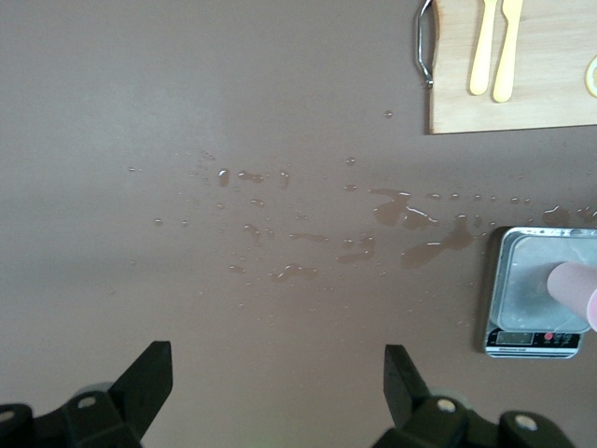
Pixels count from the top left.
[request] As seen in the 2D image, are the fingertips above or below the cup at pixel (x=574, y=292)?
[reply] below
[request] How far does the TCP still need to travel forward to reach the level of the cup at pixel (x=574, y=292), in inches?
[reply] 10.9 in
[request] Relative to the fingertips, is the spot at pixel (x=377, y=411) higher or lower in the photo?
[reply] lower
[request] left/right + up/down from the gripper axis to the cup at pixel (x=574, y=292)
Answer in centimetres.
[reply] 34.6 cm to the right; 4.2 cm down
